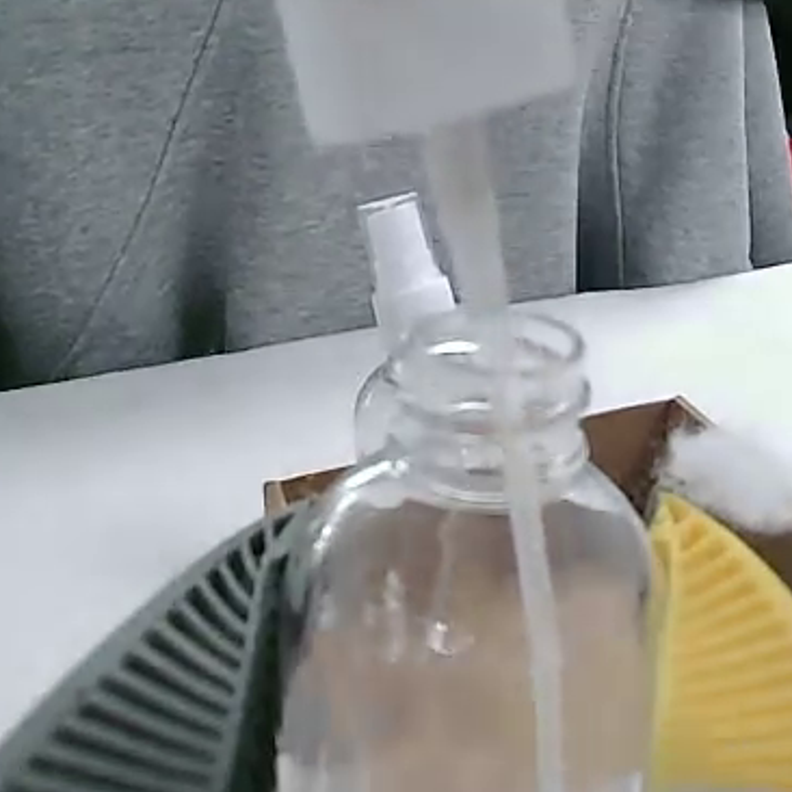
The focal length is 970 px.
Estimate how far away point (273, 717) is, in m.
0.10
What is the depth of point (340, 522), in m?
0.11
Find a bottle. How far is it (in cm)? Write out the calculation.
Location: (407, 715)
Edge pixels: (296, 570), (650, 588)
Size in the image = √((650 - 296)² + (588 - 570)²) = 354 px
Physical size ≈ 3.9 cm
Distance = focal length × physical size / size in the image = 970 × 3.9 / 354 = 10.7 cm
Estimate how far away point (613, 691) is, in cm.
10.5
